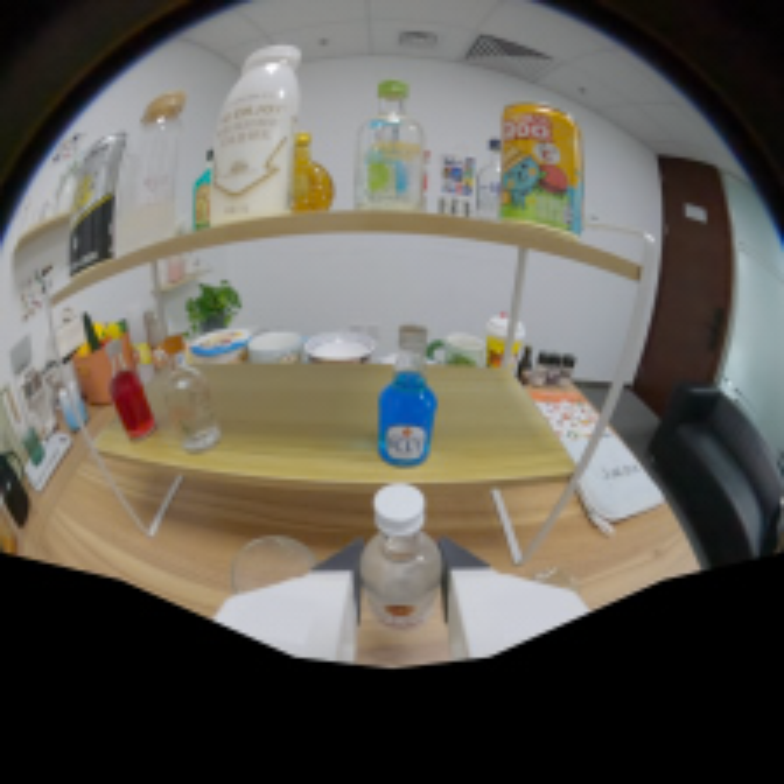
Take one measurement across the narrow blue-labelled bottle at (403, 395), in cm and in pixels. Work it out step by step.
Physical size: about 3.2 cm
Edges: (383, 395), (432, 395)
Size in the image = 432 - 383 = 49 px
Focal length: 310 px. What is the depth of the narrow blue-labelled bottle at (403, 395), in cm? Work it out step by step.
Depth = focal length * physical size / size in the image = 310 * 3.2 / 49 = 20.2 cm
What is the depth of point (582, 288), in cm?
189.6
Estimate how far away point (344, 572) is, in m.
0.096
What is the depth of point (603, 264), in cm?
13.1
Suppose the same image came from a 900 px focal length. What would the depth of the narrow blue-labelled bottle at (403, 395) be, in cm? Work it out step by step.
Depth = focal length * physical size / size in the image = 900 * 3.2 / 49 = 58.8 cm
